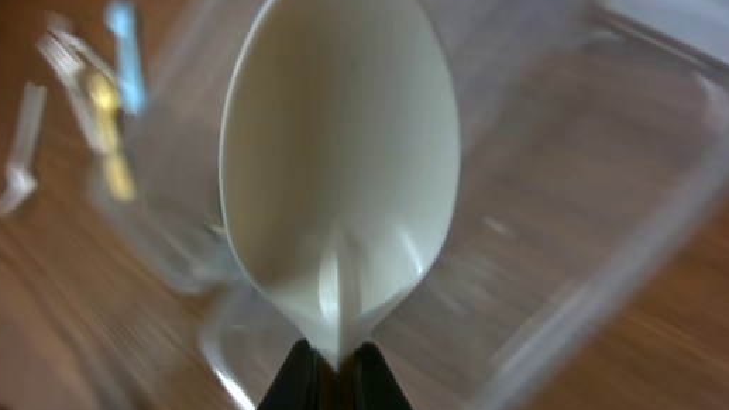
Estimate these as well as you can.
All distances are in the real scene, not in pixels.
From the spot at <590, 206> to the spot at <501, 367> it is 11.1 cm.
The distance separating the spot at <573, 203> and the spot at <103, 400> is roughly 40.8 cm.
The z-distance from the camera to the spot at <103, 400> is 38.8 cm.
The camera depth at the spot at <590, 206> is 28.4 cm.
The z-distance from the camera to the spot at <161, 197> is 41.0 cm.
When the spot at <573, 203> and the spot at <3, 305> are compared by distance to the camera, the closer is the spot at <573, 203>.
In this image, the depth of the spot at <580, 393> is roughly 26.6 cm.
